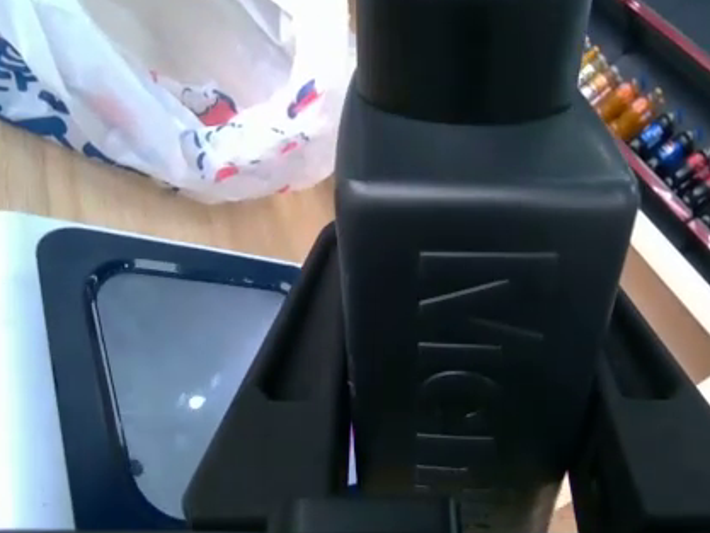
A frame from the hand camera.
Input: Give the depth of the bottle at [475, 271] relative to the camera.
Output: 6.7 cm.
Input: Compute the depth of pixel [283, 387] in camera coordinates.
Output: 8.7 cm, roughly.
Input: Depth to pixel [693, 244], please.
Output: Roughly 181.0 cm.
Input: Estimate the distance from the camera to pixel [637, 131].
Output: Looks like 192.0 cm.
Input: How far off is pixel [2, 264] from whoever took this picture?
Output: Estimated at 12.6 cm.
Input: Pixel [479, 150] — depth?
Output: It's 6.6 cm away.
Input: How far back from the lens is pixel [60, 271]?
Output: Close to 13.5 cm.
